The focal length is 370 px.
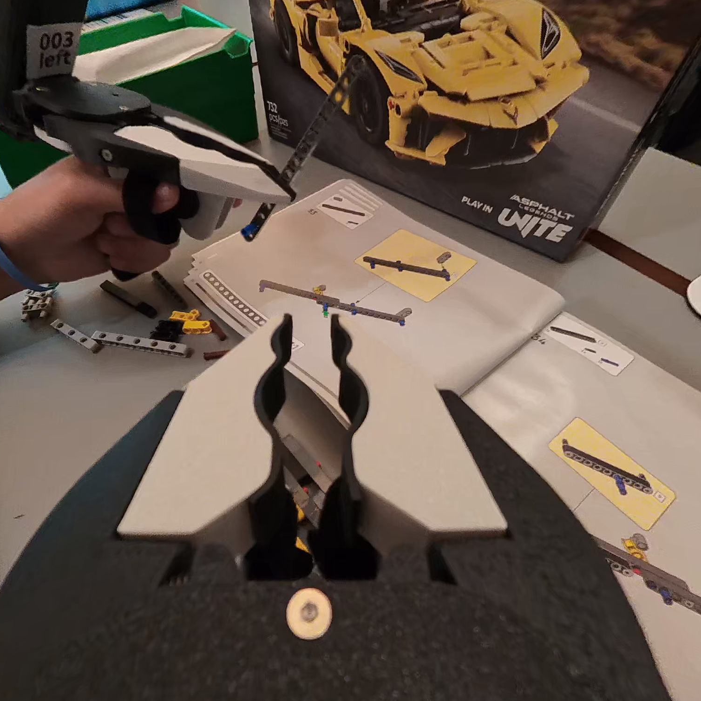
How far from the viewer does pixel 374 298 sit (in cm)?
30.7

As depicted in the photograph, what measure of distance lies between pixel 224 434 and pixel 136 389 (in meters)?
0.23

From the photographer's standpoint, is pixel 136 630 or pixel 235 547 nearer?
pixel 136 630

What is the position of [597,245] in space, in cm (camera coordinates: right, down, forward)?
(21.0, -9.0, 34.7)

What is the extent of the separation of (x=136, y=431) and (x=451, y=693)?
0.236 feet

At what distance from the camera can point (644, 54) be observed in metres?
0.23

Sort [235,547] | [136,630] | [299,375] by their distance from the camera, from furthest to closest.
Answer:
[299,375] > [235,547] > [136,630]

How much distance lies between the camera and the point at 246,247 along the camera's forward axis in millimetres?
356

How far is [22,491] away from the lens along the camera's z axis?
0.722 ft

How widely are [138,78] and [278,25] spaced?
0.15 meters

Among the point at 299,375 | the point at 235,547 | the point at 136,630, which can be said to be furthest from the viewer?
the point at 299,375

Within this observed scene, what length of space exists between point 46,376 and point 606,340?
0.42 m

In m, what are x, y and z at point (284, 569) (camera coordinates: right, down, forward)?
(-0.036, 0.115, 0.192)

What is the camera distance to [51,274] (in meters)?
0.26

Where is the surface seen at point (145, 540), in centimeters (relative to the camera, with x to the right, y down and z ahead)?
(-3.5, 3.2, 5.9)

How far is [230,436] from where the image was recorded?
7.9cm

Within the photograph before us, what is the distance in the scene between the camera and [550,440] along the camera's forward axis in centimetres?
23.9

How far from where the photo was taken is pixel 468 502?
2.75 inches

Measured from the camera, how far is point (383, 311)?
294 millimetres

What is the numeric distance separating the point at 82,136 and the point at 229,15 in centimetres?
87.8

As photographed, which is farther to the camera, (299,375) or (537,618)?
(299,375)

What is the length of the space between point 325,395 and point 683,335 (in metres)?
0.26
